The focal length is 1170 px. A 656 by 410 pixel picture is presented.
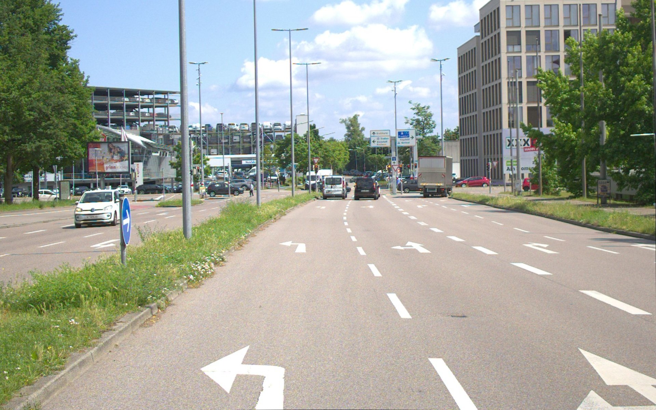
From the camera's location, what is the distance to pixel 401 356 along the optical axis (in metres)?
10.6

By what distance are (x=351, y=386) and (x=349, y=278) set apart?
1022 centimetres

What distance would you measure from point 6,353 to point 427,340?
428 centimetres

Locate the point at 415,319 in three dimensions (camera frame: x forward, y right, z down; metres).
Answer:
(13.46, 1.03, 1.35)

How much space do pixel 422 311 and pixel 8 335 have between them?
556cm

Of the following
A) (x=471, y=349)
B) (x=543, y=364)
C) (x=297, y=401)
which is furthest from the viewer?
(x=471, y=349)

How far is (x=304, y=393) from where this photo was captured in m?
8.68

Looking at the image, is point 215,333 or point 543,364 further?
point 215,333

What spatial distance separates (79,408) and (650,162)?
5083 centimetres

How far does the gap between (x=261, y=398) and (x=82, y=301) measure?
4.42 m

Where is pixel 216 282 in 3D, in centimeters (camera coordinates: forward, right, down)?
(1839, -172, 127)

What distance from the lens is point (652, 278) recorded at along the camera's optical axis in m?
19.7

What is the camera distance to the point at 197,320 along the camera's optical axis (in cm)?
1314

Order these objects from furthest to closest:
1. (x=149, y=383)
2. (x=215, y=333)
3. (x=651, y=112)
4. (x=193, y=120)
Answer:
(x=651, y=112) → (x=193, y=120) → (x=215, y=333) → (x=149, y=383)

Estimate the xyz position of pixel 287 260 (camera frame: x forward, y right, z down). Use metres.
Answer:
(24.10, -0.78, 1.21)

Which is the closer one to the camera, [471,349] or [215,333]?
[471,349]

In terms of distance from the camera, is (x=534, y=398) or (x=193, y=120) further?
(x=193, y=120)

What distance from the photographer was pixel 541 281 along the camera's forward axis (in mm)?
18977

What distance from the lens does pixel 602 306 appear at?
15201 millimetres

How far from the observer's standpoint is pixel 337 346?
36.9ft

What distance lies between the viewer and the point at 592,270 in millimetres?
21540

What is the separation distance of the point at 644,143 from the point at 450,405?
164 feet

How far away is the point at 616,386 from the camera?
9.17 meters
